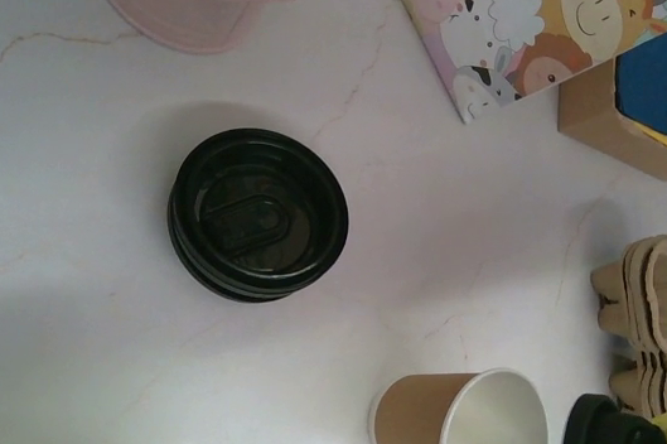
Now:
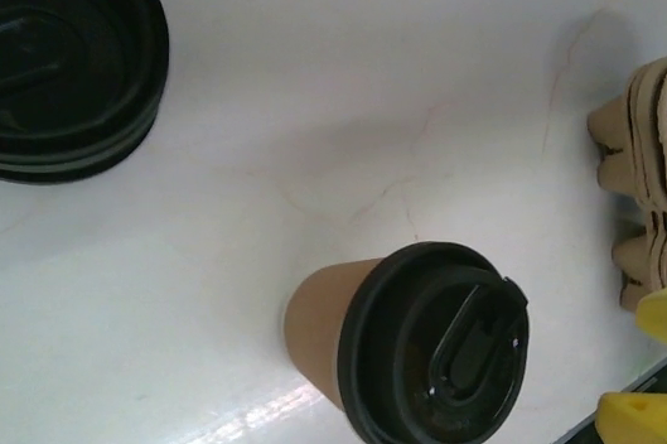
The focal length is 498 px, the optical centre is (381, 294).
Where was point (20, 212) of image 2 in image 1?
[218, 318]
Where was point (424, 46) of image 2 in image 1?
[480, 219]
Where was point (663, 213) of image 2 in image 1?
[651, 354]
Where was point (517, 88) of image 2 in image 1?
[541, 251]
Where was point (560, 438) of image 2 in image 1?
out of view
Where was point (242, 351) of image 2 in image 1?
[339, 434]
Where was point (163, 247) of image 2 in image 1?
[298, 350]
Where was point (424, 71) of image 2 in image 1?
[479, 236]
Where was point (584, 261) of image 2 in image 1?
[587, 386]
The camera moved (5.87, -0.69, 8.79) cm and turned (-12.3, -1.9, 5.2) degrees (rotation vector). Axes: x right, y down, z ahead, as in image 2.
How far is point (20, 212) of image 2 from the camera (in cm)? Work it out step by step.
In image 1: (218, 318)
Lens distortion: small
Without the rotation = (218, 318) rotated by (12.3, 1.9, -5.2) degrees = (233, 225)
Shift in x = 233 − 20 = 213 px
Pixels from centre = 233 − 381 = -148 px
Depth = (focal length × move right − pixels from centre × move ahead) / shift = (498 × 5.87 − (-148) × 8.79) / 213 = (2923.26 − (-1300.92)) / 213 = 4224.18 / 213 = 19.8 cm
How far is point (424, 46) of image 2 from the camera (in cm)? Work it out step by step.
In image 1: (480, 219)
Lens distortion: small
Without the rotation = (480, 219) rotated by (12.3, 1.9, -5.2) degrees = (491, 93)
Shift in x = 491 − 424 = 67 px
Pixels from centre = 491 − 381 = 110 px
Depth = (focal length × move right − pixels from centre × move ahead) / shift = (498 × 5.87 − 110 × 8.79) / 67 = (2923.26 − 966.9) / 67 = 1956.36 / 67 = 29.2 cm
